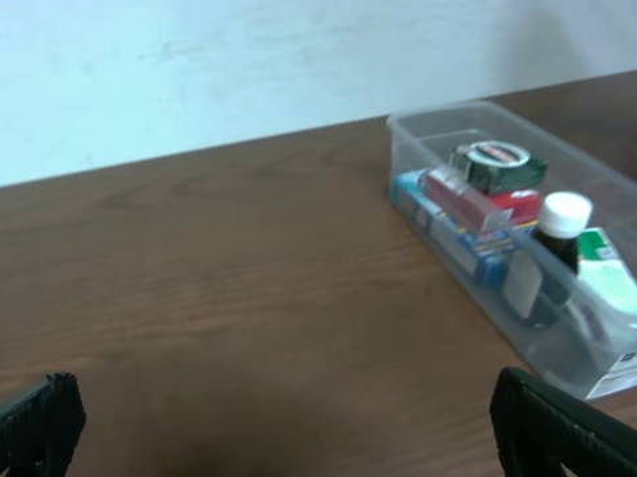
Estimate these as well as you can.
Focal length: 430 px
**Question:** What forward advance puts the fingertips level with the white cap?
a) 21 centimetres
b) 34 centimetres
c) 56 centimetres
**Answer:** a) 21 centimetres

**Question:** so is the blue printed package at (x=478, y=252) left of the tool tip or what
a) No
b) Yes
**Answer:** a) No

**Question:** What's the left-right separation from the fingertips to the white cap?
a) right: 21 centimetres
b) left: 21 centimetres
**Answer:** a) right: 21 centimetres

